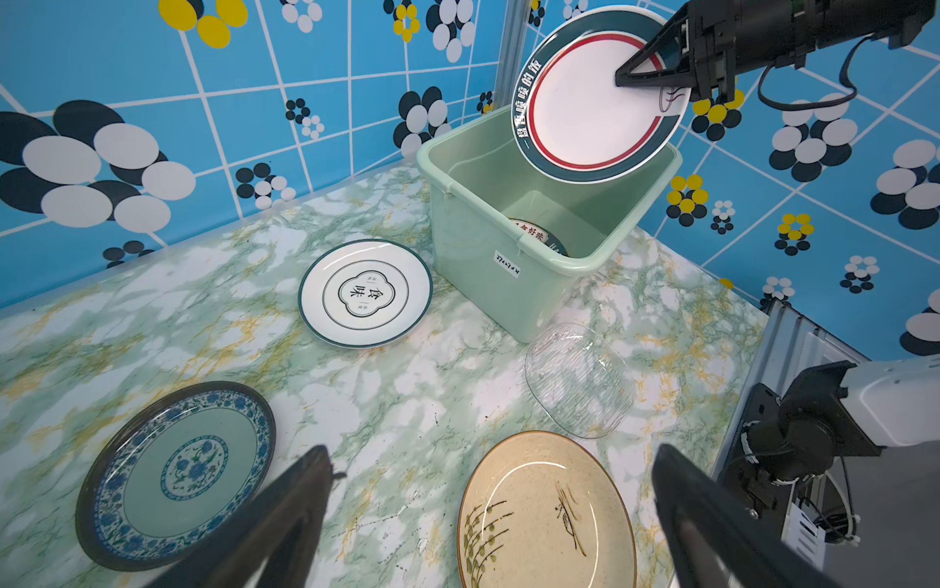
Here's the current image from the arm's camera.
Question: how far the plastic bin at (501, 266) from gripper fingers
(Unit: inches) Just the number.
Answer: 12.3

Question: Work out how far left or right the blue-patterned plate at (181, 466) is from the claw. (Unit: inches) Just the number. Use signs: + is right.
Answer: -12.0

Question: tcp to the blue-patterned plate at (181, 466) along the approach axis, how far
(Unit: inches) Just the number.
Answer: 6.1

Question: Going 8 in along the direction the fingers point: short of the small white plate at (364, 297) still? Return a boolean.
Answer: true

Question: Horizontal alignment with the small white plate at (364, 297) requires moving which way, left or right?
Answer: left

Question: How far is the blue-patterned plate at (181, 466) from the tool's pointing line, up or down, in the wrist camera image? (Unit: inches) Just the number. Count down as positive.
Answer: 8.6

